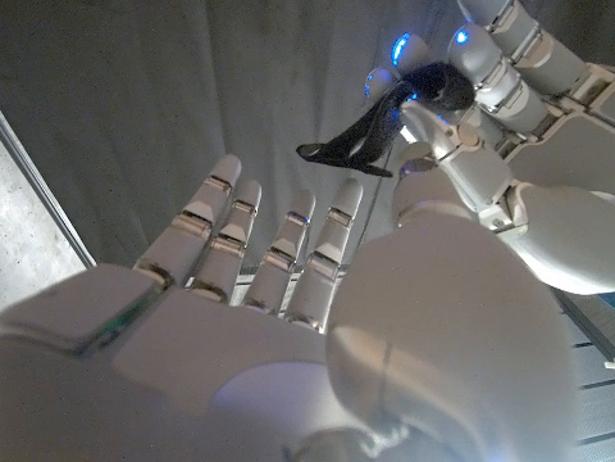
* **farther from lens, point (583, 48) or point (44, 60):** Point (583, 48).
* **point (98, 140)/point (213, 334) farther from lens:** Point (98, 140).
* **point (10, 179) vs point (543, 180) closest:** Point (543, 180).
* **camera depth of point (360, 62):** 53.4 cm.
* **measured distance point (98, 140) to point (10, 179):** 29.1 cm.
* **straight-line distance point (213, 334) to point (360, 62):** 57.3 cm.
